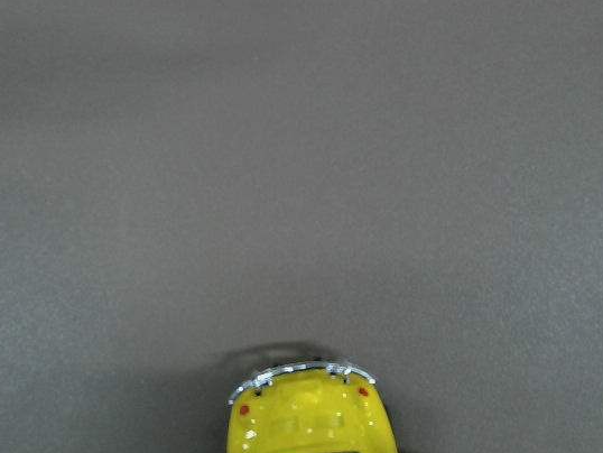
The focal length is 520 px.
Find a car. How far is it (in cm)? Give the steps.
Position in the image: (312, 436)
Endpoints: (229, 429), (391, 429)
Size in the image = 391 - 229 = 162 px
Physical size ~ 4.4 cm
Distance = focal length * physical size / size in the image = 520 * 4.4 / 162 = 14.1 cm
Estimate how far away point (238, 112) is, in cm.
15.8
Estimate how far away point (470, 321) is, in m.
0.158
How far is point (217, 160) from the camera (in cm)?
15.9
